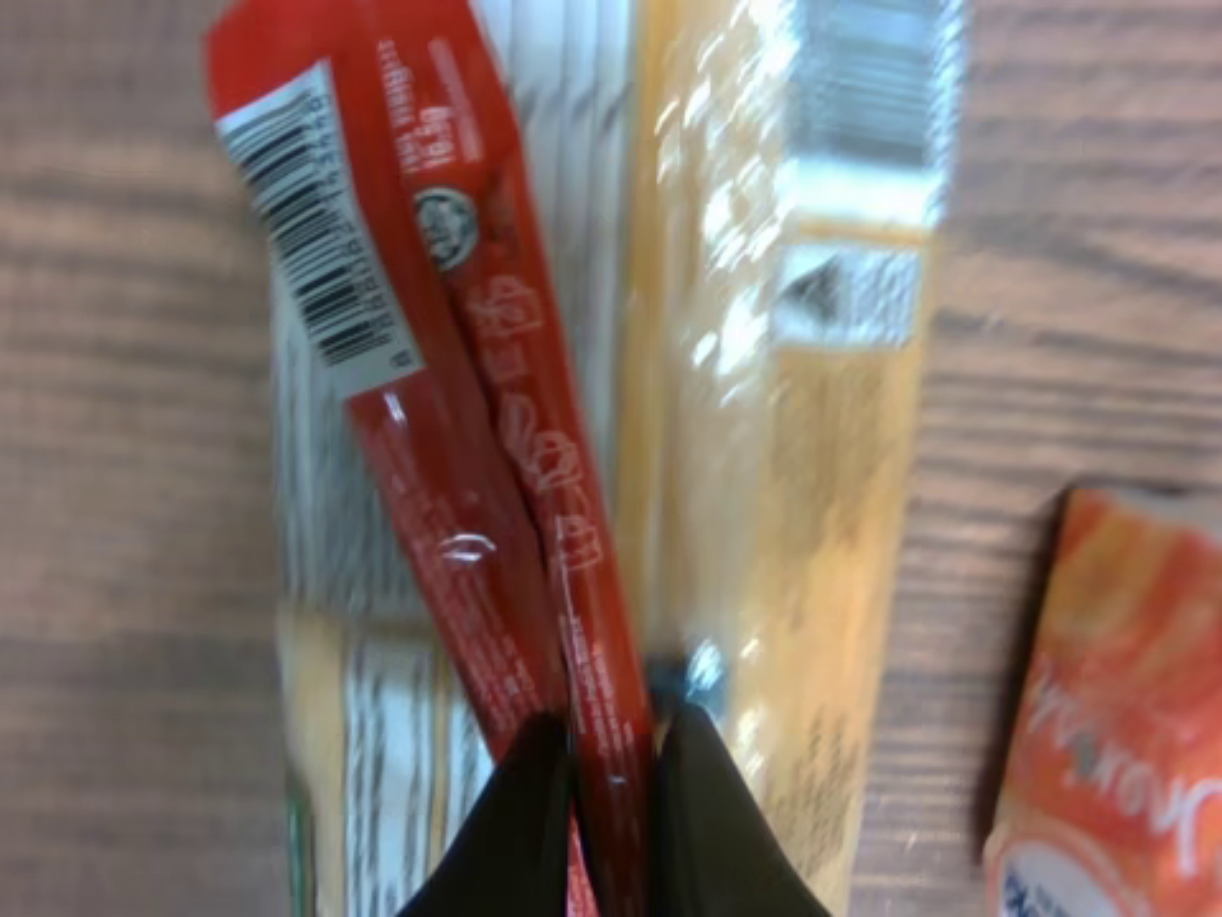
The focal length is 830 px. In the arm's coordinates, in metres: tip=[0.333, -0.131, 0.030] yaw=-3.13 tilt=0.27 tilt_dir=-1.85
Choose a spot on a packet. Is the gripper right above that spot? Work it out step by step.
Packet: pixel (1210, 788)
Spot straight below the gripper: (574, 622)
Error right in the image: about 0.075 m
Error up in the image: about -0.006 m
Image right, in the arm's axes = (cos(yaw), sin(yaw)) = (cos(-3.13), sin(-3.13)) = (-1.000, -0.012)
Image up, in the arm's axes = (-sin(yaw), cos(yaw)) = (0.012, -1.000)
Move = error right * image right + error up * image up = 0.075 * (-1.000, -0.012) + (-0.006) * (0.012, -1.000) = (-0.075, 0.005) m
Goal = tip + move = (0.333, -0.131) + (-0.075, 0.005) = (0.258, -0.126) m
Distance to move = sqrt((-0.075)^2 + 0.005^2) = 0.075 m
Lined up (within 0.02 m)? 0.075 >= 0.02, so no
